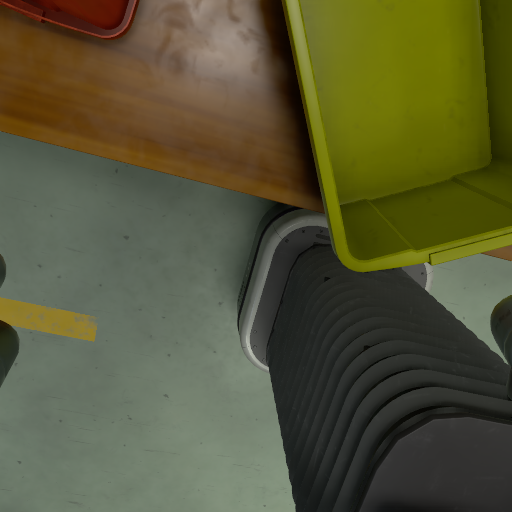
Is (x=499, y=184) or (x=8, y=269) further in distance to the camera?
(x=8, y=269)

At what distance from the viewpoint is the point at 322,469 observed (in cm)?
69.5

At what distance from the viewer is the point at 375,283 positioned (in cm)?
95.7

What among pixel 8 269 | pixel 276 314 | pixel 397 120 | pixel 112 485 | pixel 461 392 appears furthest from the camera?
pixel 112 485

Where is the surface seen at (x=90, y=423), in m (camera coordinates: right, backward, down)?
(-0.575, -1.586, 0.582)

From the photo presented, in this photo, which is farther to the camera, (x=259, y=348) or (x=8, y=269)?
(x=8, y=269)

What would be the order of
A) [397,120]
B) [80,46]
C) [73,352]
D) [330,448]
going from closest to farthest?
1. [80,46]
2. [397,120]
3. [330,448]
4. [73,352]

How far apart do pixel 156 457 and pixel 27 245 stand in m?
0.88

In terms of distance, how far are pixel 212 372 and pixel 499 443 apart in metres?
1.13

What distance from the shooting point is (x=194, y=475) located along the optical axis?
66.63 inches

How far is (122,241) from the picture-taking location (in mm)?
1387

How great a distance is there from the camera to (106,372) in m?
1.53

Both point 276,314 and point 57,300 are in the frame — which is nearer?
point 276,314

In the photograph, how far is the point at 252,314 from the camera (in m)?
1.22

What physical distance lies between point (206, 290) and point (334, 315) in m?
0.69

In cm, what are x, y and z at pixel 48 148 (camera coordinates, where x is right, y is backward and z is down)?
(-58.4, -128.5, -30.3)

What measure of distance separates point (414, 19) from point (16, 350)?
484mm

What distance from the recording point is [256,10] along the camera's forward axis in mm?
452

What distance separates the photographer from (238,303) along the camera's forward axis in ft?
4.56

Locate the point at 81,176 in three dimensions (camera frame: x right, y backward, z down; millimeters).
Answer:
(-503, -1317, -229)

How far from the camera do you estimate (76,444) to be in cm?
161.0

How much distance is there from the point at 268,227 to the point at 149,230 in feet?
1.26

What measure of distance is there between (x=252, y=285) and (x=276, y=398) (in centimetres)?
30.8
